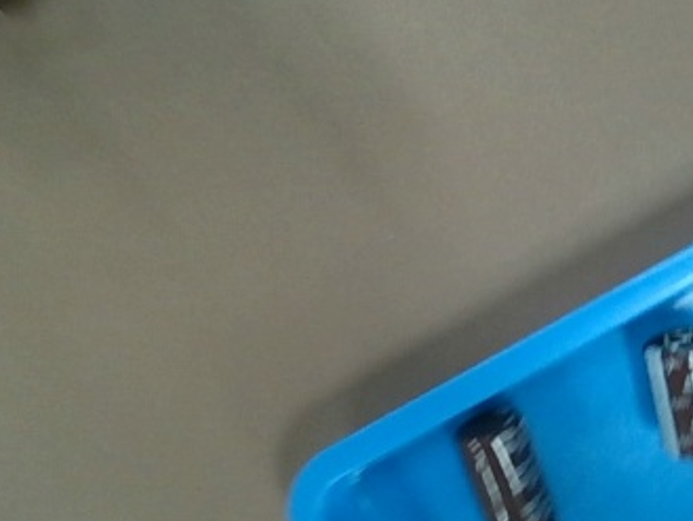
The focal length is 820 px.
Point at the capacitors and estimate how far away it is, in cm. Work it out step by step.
Pixel: (510, 488)
Endpoints: (480, 498), (541, 476)
Size in pixels = sqrt((541 - 480)**2 + (498 - 476)**2) = 65 px
Actual size ~ 2.7 cm
Depth = focal length * actual size / size in pixels = 820 * 2.7 / 65 = 34.1 cm
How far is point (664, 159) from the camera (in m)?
0.327
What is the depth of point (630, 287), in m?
0.307
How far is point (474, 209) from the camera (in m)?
0.337
